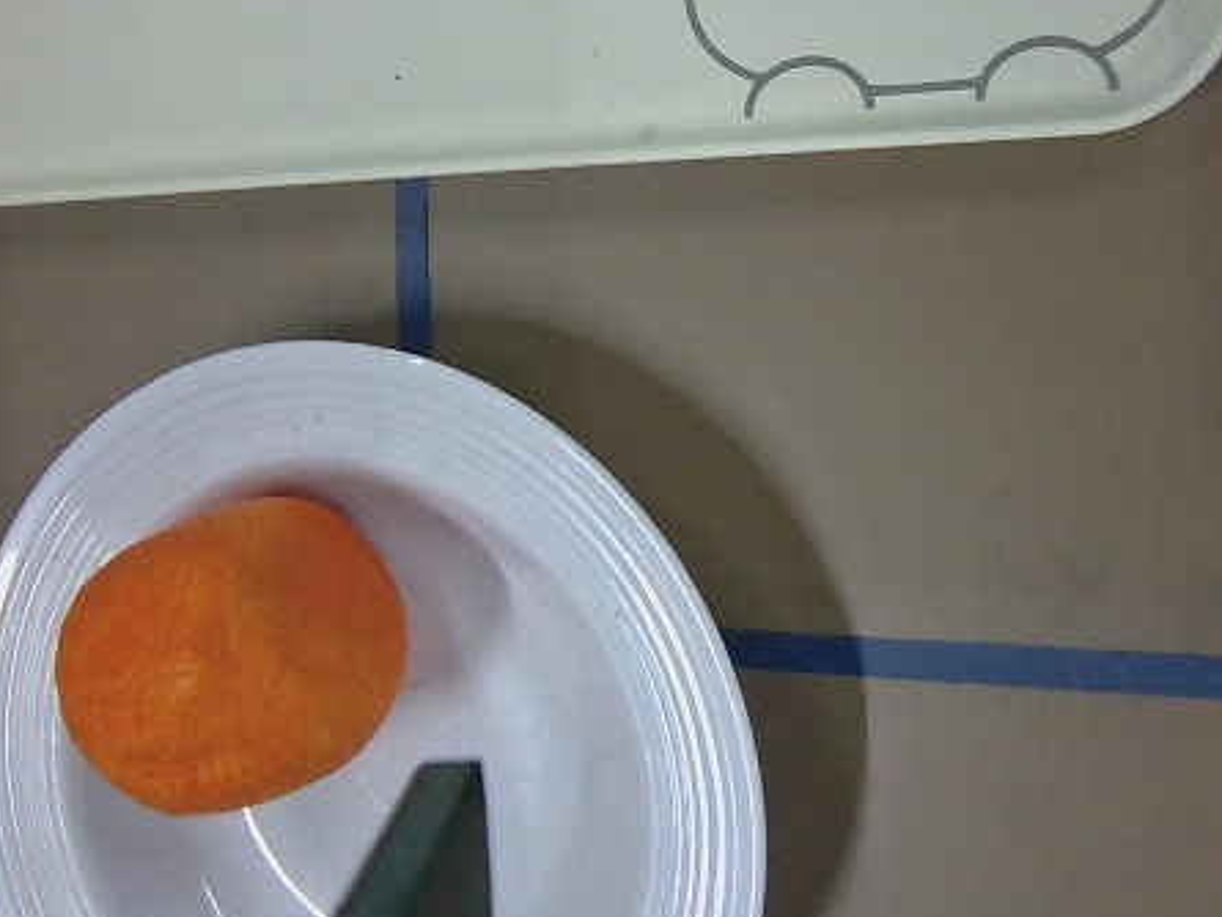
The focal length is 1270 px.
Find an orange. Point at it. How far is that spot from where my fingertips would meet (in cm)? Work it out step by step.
Where the fingertips would meet: at (871, 789), depth ≈ 16.0 cm
Orange: at (234, 652), depth ≈ 27.3 cm
Ahead = object depth - fingertip depth = 27.3 - 16.0 = 11.3 cm
Right of the fingertips ≈ -12.9 cm
Down from the fingertips ≈ 1.3 cm
Total distance = sqrt(ahead^2 + right^2 + down^2) = sqrt(11.3^2 + (-12.9)^2 + 1.3^2) = 17.2 cm
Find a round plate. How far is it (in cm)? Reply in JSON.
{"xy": [569, 665], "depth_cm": 31.2}
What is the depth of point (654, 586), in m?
0.28
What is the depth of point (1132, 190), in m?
0.28
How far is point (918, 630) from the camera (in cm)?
30.1
